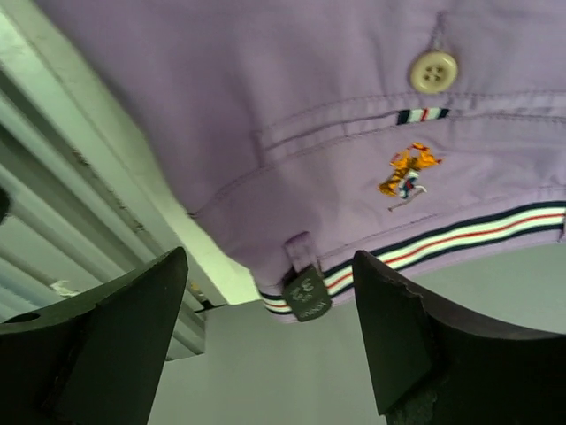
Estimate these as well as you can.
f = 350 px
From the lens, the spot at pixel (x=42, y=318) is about 7.2 cm away.
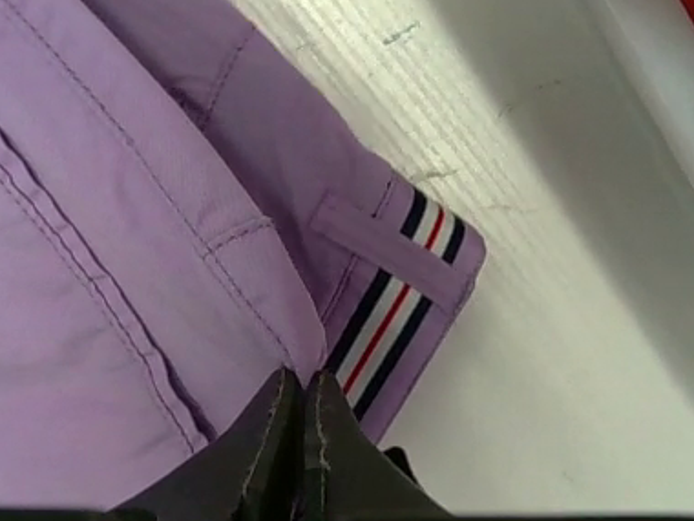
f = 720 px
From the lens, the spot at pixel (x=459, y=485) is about 25.5 cm away.
